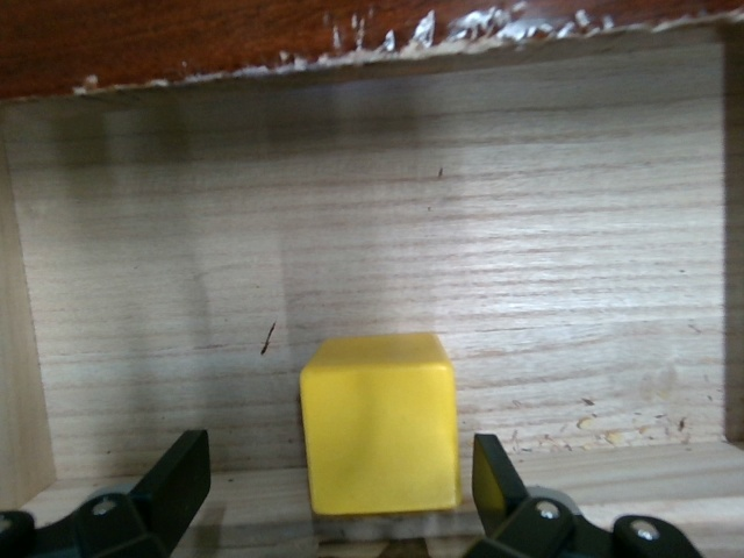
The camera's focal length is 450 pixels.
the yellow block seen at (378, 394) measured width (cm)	4.9
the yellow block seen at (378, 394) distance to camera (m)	0.144
